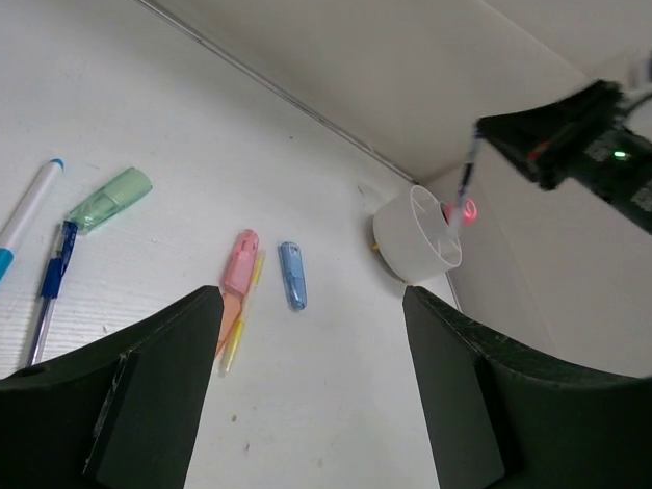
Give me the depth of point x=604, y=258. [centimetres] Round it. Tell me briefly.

From the viewpoint of this photo, point x=604, y=258 is 73 cm away.

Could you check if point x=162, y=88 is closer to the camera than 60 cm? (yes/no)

yes

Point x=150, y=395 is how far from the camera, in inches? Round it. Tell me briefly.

The z-distance from the camera to point x=150, y=395 is 4 in.

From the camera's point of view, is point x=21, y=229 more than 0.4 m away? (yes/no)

no

